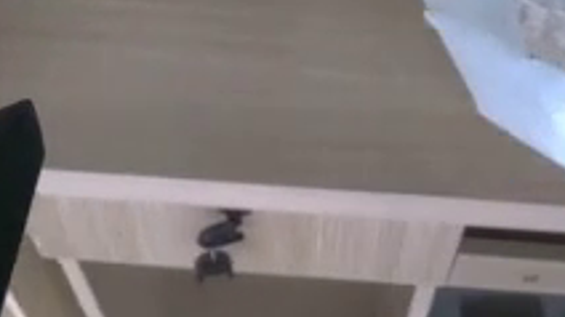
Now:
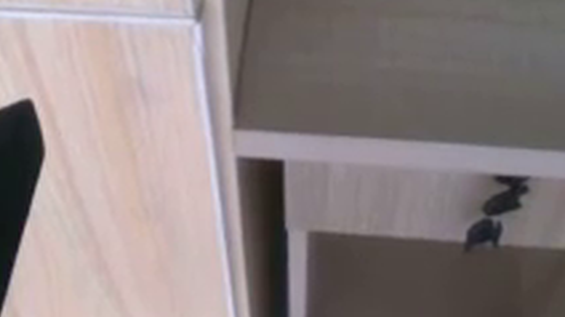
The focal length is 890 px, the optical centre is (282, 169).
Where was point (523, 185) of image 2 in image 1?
[242, 217]
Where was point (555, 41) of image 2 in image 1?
[281, 67]
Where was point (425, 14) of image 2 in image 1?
[151, 40]
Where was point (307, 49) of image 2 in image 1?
[22, 76]
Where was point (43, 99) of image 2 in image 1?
out of view
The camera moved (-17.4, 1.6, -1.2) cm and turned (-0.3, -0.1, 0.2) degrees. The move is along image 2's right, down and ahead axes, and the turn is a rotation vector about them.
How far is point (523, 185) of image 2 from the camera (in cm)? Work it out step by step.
In image 1: (242, 217)
Lens distortion: small
With the camera's turn undone = (242, 217) rotated by (0.3, 0.1, -0.2) degrees = (244, 212)
Shift in x = 244 − 523 = -279 px
Pixels from centre = 244 − 282 = -38 px
Depth = (focal length × move right − pixels from centre × move ahead) ÷ shift = (890 × (-17.4) − (-38) × (-1.2)) ÷ (-279) = (-15486 − 45.6) ÷ (-279) = -15531.6 ÷ (-279) = 55.7 cm
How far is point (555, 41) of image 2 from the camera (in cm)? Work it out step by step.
In image 1: (281, 67)
Lens distortion: small
With the camera's turn undone = (281, 67) rotated by (0.3, 0.1, -0.2) degrees = (282, 62)
Shift in x = 282 − 555 = -273 px
Pixels from centre = 282 − 282 = 0 px
Depth = (focal length × move right − pixels from centre × move ahead) ÷ shift = (890 × (-17.4) − 0 × (-1.2)) ÷ (-273) = (-15486 − 0) ÷ (-273) = -15486 ÷ (-273) = 56.7 cm
